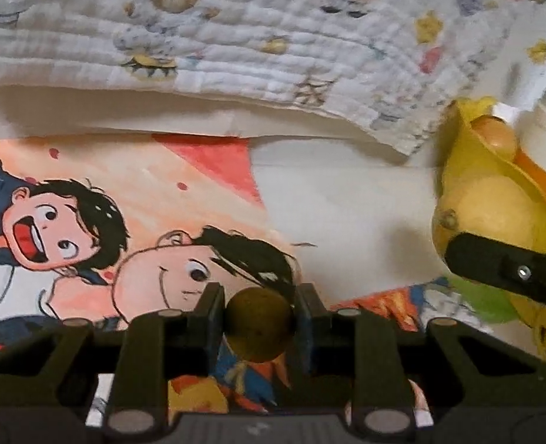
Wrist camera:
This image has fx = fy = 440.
Operator: Guess how far the small round brown fruit near (258, 324) is from the lens.
Robot: about 14 cm
Operator: Guess how far the cartoon-printed mat near (20, 227) is from the lens.
Robot: about 23 cm
Operator: Guess how far point (14, 304) is from the lens.
Robot: about 19 cm
Operator: Guess how far point (176, 24) is from the lens.
Robot: about 22 cm
Operator: Guess how far point (39, 272) is from the lens.
Robot: about 21 cm
Operator: Guess how far point (290, 63) is from the lens.
Robot: about 28 cm
